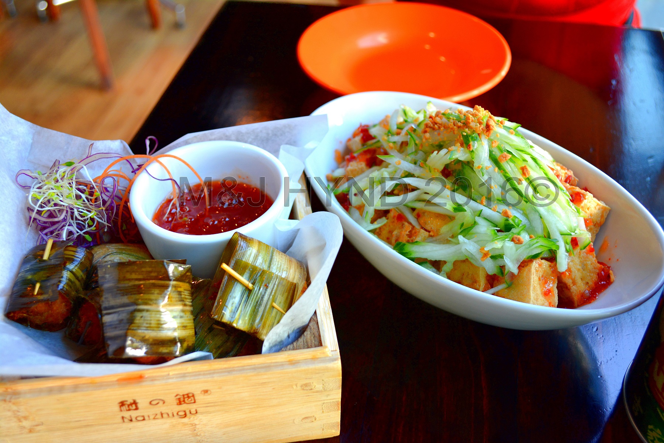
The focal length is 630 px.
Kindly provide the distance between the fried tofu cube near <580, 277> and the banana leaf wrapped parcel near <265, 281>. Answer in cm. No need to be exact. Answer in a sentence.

The estimated distance from the banana leaf wrapped parcel near <265, 281> to the fried tofu cube near <580, 277> is 17 centimetres.

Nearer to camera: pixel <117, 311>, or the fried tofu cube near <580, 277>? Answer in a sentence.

Looking at pixel <117, 311> and the fried tofu cube near <580, 277>, what sits nearer the lens is pixel <117, 311>.

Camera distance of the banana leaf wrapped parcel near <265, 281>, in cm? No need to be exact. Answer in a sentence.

In camera coordinates, the banana leaf wrapped parcel near <265, 281> has a depth of 29 centimetres.

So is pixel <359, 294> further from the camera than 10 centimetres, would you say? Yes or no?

yes

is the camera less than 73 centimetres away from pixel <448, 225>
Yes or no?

yes

